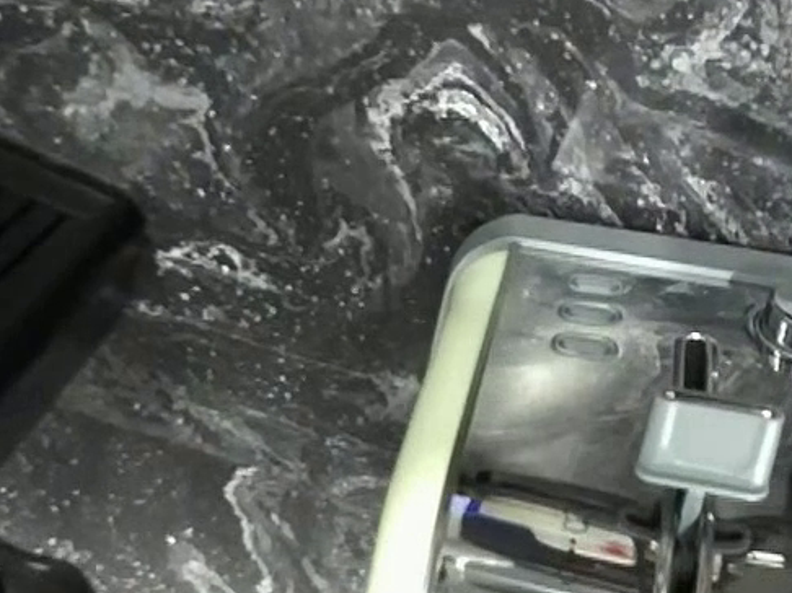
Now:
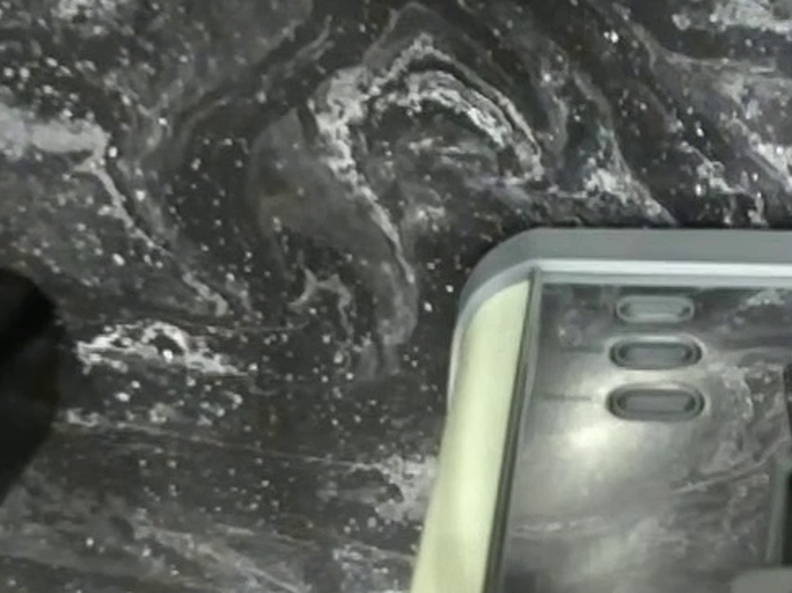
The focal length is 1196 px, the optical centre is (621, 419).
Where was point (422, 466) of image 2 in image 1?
[405, 381]
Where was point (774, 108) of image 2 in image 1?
[702, 152]
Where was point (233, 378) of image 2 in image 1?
[272, 294]
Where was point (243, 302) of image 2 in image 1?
[290, 237]
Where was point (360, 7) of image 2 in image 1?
[413, 37]
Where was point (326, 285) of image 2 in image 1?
[354, 234]
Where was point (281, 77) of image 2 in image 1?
[346, 78]
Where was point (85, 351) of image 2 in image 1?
[162, 257]
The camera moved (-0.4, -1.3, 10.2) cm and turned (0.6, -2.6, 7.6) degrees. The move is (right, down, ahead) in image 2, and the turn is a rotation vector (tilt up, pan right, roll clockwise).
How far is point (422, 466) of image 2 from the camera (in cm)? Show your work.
In image 1: (405, 381)
Lens distortion: small
Corrected for the turn = (405, 381) rotated by (-0.6, 2.6, -7.6) degrees = (458, 419)
Disparity in y = 419 - 466 = -47 px
Pixels from centre = 419 - 419 = 0 px
Depth = (focal length * move down - pixels from centre * move ahead) / disparity = (1196 * (-1.3) - 0 * 10.2) / (-47) = (-1554.8 - 0) / (-47) = -1554.8 / (-47) = 33.1 cm
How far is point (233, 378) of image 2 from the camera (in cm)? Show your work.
In image 1: (272, 294)
Lens distortion: small
Corrected for the turn = (272, 294) rotated by (-0.6, 2.6, -7.6) degrees = (318, 351)
Disparity in x = 318 - 233 = 85 px
Pixels from centre = 318 - 621 = -303 px
Depth = (focal length * move right - pixels from centre * move ahead) / disparity = (1196 * (-0.4) - (-303) * 10.2) / 85 = (-478.4 - (-3090.6)) / 85 = 2612.2 / 85 = 30.7 cm
